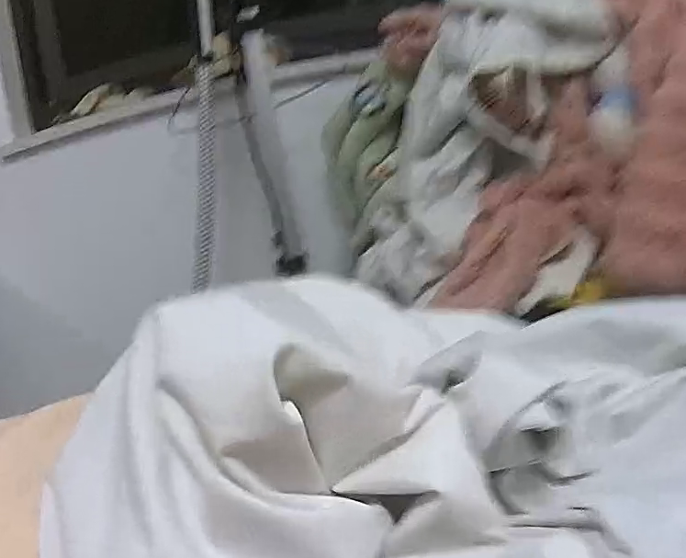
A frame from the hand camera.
1. Estimate the true distance between the spot at pixel column 602, row 225 and the spot at pixel column 135, row 15. Answer in a sentence.
The vector from the spot at pixel column 602, row 225 to the spot at pixel column 135, row 15 has a length of 1.17 m.
2. In this picture, how far from the camera is the spot at pixel column 71, row 265? Answer in a sentence.
Measured from the camera, the spot at pixel column 71, row 265 is 1.49 m away.
3. Quick one: depth of the spot at pixel column 347, row 37? Answer in a sentence.
The camera's distance to the spot at pixel column 347, row 37 comes out to 1.46 m.
4. Please tell me the depth of the spot at pixel column 602, row 225 as seen from the camera. Answer in a sentence.
The range from the camera to the spot at pixel column 602, row 225 is 0.88 m.
5. Check: the spot at pixel column 157, row 173 nearer than 0.86 m to camera?
No.
